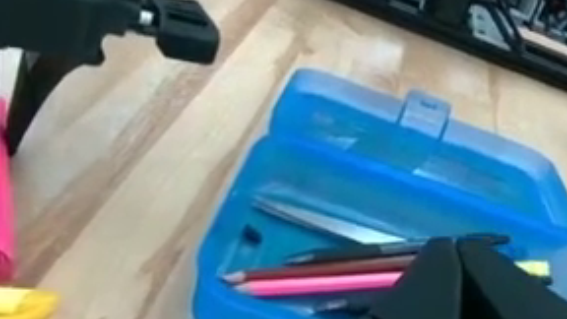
Question: For the log: distance between pixel (286,290) and pixel (83,274) (cm)?
Answer: ~9.1 cm

Question: Which of these two is further from the camera: pixel (83,274), pixel (73,113)?
Answer: Pixel (73,113)

Question: Checking: how far is pixel (530,12) from pixel (60,191) (cm)?
Answer: ~209.4 cm

